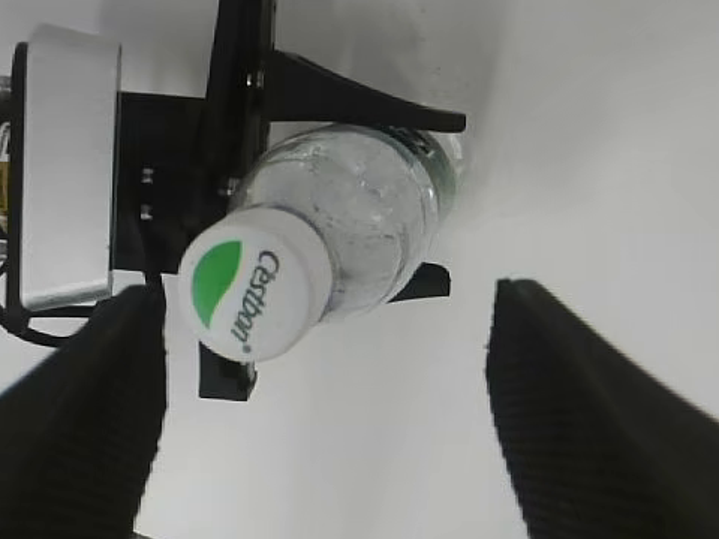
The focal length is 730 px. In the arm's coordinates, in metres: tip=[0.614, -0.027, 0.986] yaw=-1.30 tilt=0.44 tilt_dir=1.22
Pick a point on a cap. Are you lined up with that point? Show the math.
Cap: pixel (246, 294)
Where the gripper would land: (492, 161)
Error right in the picture ≈ -0.023 m
Error up in the picture ≈ 0.000 m
Picture right, in the arm's axes = (cos(yaw), sin(yaw)) = (cos(-1.30), sin(-1.30)) = (0.267, -0.964)
Picture up, in the arm's axes = (-sin(yaw), cos(yaw)) = (0.964, 0.267)
Move = error right × picture right + error up × picture up = -0.023 × (0.267, -0.964) + 0.000 × (0.964, 0.267) = (-0.006, 0.022) m
Target = tip + move = (0.614, -0.027) + (-0.006, 0.022) = (0.608, -0.005) m
Length of the move = √((-0.006)² + 0.022²) = 0.023 m
Lined up (within 0.02 m)? 0.023 ≥ 0.02, so no
